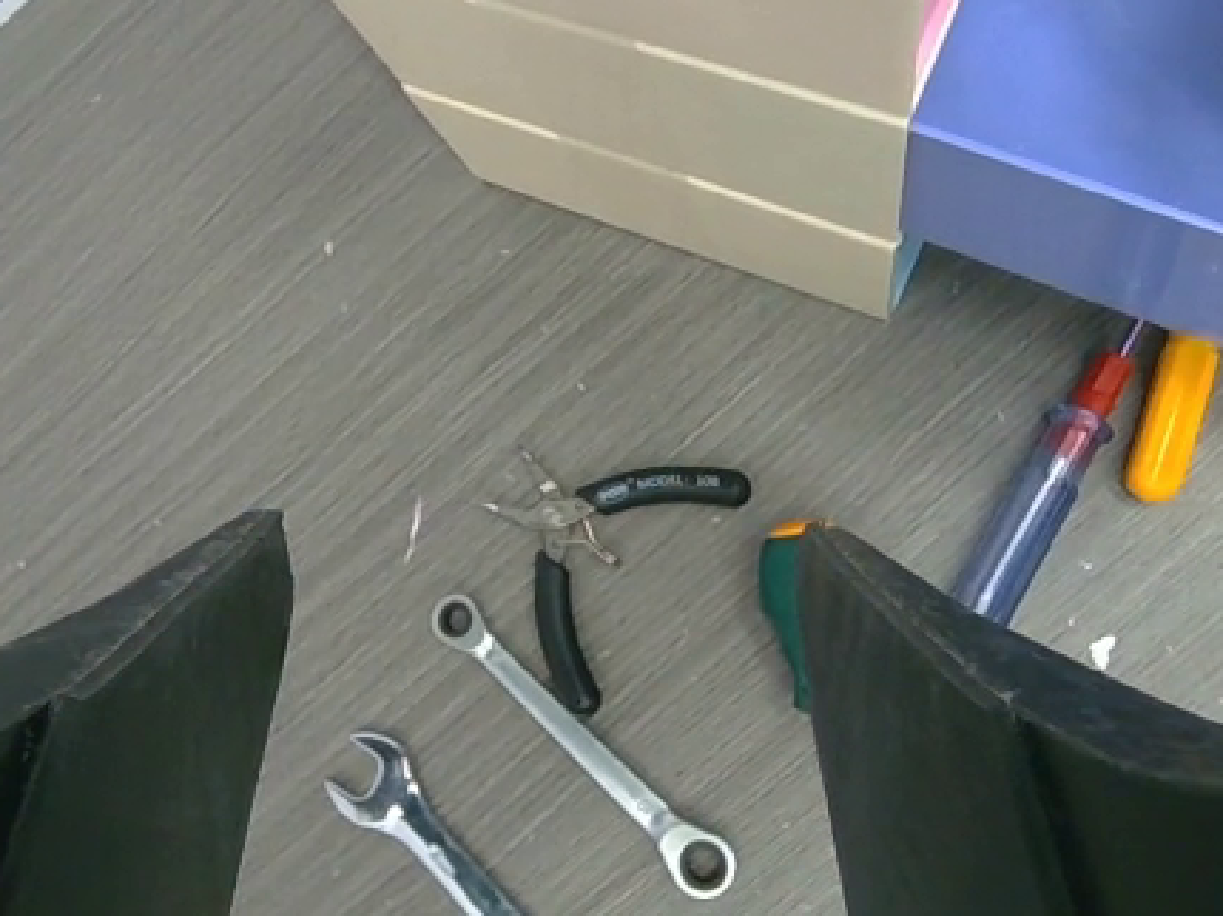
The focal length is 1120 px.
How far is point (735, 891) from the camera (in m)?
0.37
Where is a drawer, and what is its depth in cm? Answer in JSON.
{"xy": [766, 140], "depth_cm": 28.3}
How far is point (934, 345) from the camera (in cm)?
38.7
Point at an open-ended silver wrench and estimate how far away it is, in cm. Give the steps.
Pixel: (698, 857)
Edges: (439, 601), (727, 889)
Size in the image = sqrt((727 - 439)^2 + (889 - 601)^2) = 407 px
Physical size ≈ 13.9 cm
Depth = focal length * physical size / size in the image = 1120 * 13.9 / 407 = 38.3 cm
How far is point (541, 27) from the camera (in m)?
0.27
